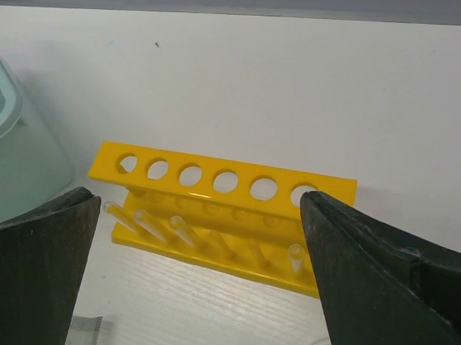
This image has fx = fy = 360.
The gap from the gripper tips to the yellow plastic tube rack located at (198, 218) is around 22 cm.
